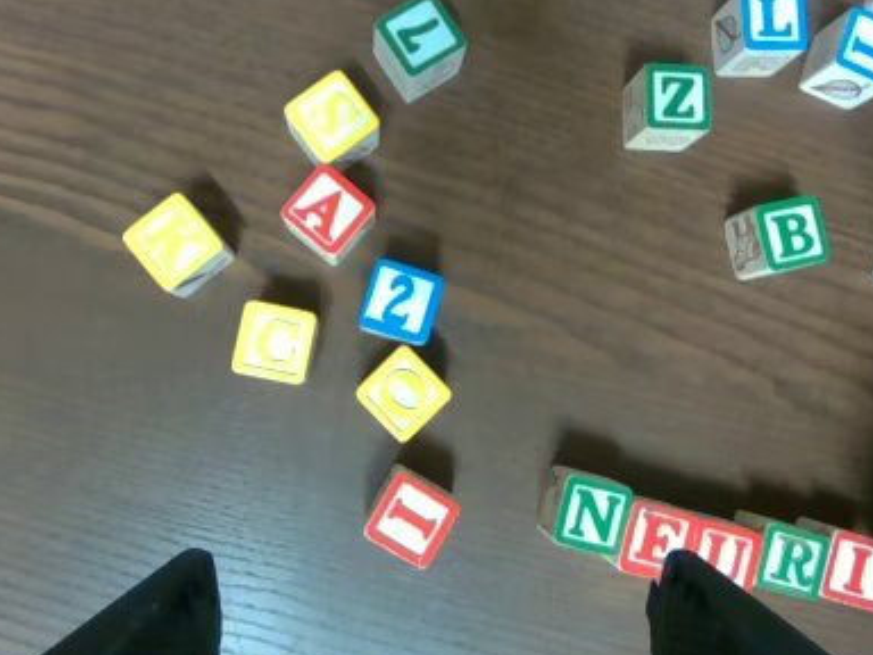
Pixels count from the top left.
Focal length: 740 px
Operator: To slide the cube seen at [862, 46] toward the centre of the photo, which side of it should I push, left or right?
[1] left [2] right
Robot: 2
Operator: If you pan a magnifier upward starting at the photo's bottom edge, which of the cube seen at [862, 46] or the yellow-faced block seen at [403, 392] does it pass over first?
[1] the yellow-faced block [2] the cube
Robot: 1
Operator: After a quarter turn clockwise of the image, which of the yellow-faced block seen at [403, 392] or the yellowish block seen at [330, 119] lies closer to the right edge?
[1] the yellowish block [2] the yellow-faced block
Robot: 1
